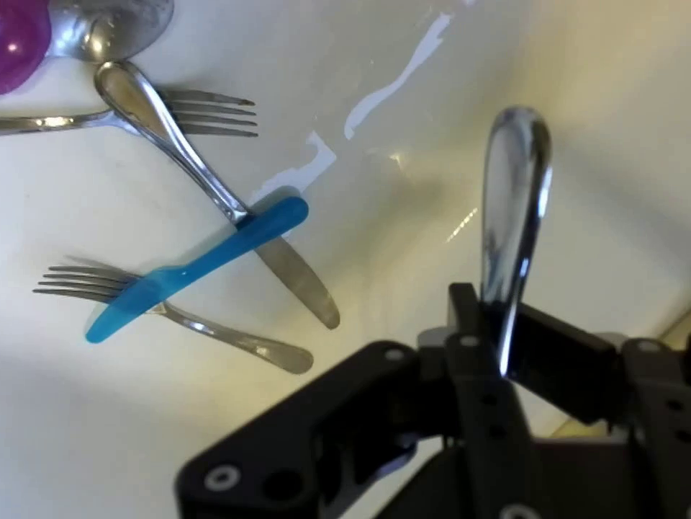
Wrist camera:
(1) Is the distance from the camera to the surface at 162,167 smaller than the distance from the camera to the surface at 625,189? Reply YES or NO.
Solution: YES
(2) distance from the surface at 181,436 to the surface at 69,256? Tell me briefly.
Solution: Roughly 15.5 cm in a straight line.
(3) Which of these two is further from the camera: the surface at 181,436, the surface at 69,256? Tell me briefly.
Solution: The surface at 181,436, by depth.
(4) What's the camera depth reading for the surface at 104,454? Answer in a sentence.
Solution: It's roughly 37.0 cm from the lens.
